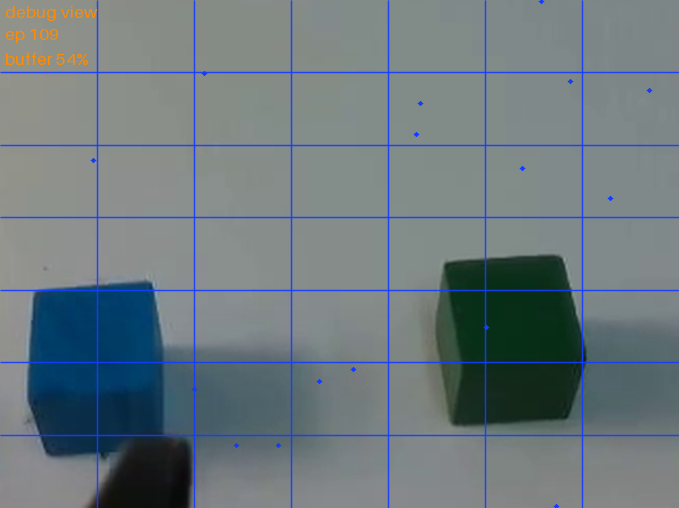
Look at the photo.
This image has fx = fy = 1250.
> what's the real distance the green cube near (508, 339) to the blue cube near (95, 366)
0.160m
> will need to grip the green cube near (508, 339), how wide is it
0.063m
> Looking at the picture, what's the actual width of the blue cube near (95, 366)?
0.053m
